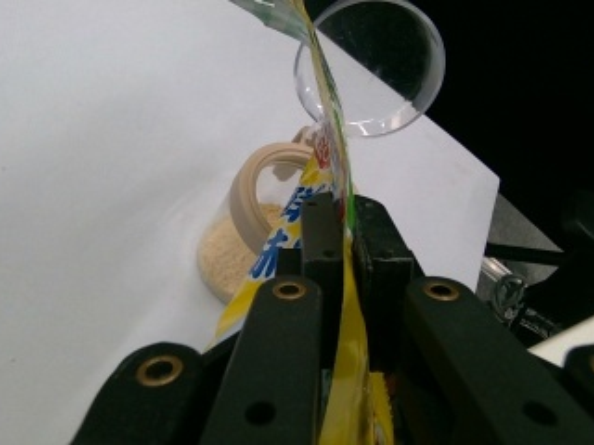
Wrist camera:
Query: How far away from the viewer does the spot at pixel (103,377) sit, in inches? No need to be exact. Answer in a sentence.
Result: Along the camera's viewing axis, the spot at pixel (103,377) is 9 in out.
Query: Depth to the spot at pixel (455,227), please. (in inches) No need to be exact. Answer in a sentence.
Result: The camera is separated from the spot at pixel (455,227) by 17 in.
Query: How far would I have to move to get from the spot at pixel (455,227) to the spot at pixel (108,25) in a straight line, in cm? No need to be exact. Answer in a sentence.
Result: In the real scene, the spot at pixel (455,227) and the spot at pixel (108,25) are separated by 38 cm, point to point.
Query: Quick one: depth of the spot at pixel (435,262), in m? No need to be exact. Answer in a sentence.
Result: Measured from the camera, the spot at pixel (435,262) is 0.38 m away.
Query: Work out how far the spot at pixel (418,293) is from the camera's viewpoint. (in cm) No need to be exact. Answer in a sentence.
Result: The spot at pixel (418,293) sits 7 cm from the camera.
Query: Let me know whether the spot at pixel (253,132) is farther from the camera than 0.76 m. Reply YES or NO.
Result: NO.
